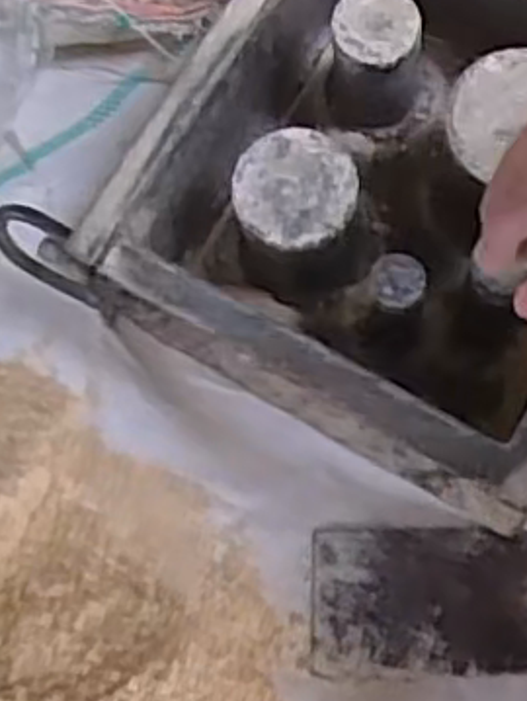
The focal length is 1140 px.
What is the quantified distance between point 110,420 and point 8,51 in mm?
215

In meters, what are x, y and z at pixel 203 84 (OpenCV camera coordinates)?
(-0.028, -0.125, 0.532)

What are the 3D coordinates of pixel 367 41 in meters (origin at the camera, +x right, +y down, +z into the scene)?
(0.049, -0.147, 0.530)

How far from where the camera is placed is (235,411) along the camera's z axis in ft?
2.054

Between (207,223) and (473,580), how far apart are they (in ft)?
0.746

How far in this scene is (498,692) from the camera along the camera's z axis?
0.569 meters

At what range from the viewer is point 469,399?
58.0cm

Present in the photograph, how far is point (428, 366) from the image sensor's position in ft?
1.913

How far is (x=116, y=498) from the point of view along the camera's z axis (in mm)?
613

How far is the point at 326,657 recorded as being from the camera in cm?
58.6

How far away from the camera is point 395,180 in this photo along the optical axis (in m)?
0.604

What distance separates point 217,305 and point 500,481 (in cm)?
14.5

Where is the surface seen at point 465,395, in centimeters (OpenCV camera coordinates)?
(10.3, 2.3, 58.0)

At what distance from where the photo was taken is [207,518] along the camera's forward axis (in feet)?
1.972

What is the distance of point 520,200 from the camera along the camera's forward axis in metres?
0.391
